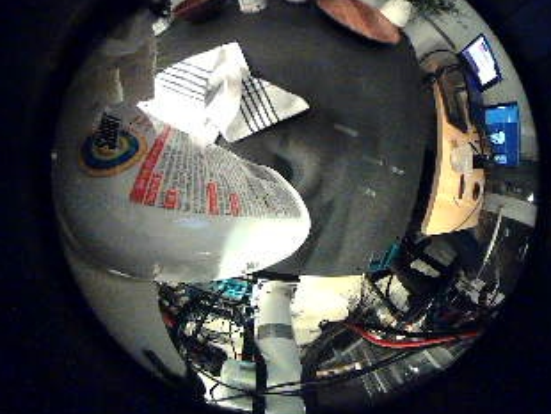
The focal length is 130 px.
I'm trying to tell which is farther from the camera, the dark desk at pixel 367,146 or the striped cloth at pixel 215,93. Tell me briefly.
I think the dark desk.

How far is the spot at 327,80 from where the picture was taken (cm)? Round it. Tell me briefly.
The spot at 327,80 sits about 17 cm away.

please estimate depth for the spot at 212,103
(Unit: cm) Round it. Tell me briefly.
Its depth is about 16 cm.

